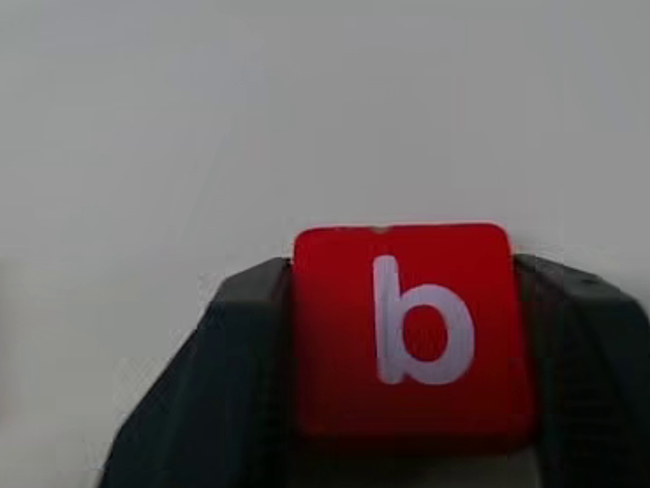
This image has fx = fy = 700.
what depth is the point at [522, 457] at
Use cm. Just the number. 10.3
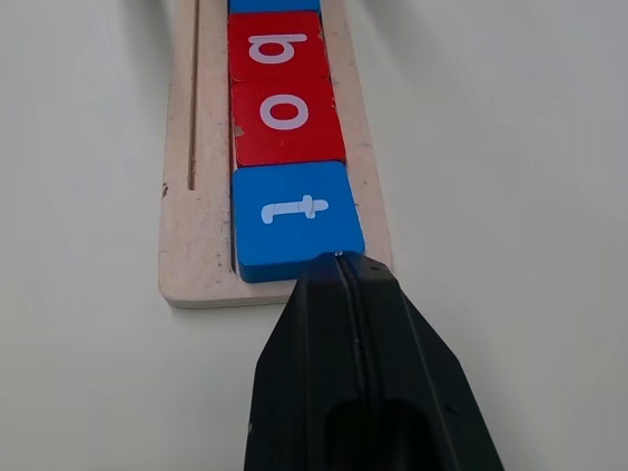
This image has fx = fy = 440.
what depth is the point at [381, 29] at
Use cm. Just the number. 16.0
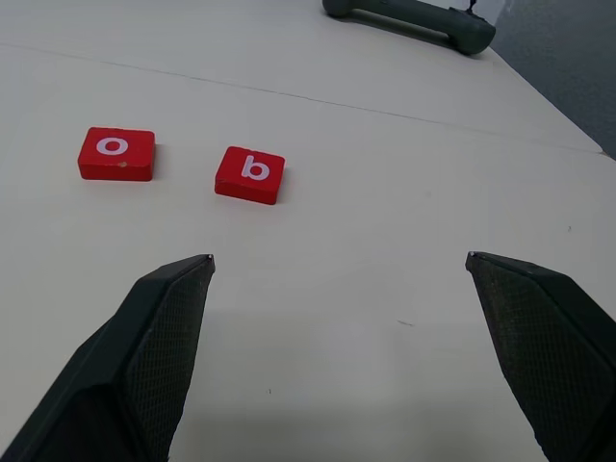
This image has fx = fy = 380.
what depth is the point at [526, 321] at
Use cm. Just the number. 7.7
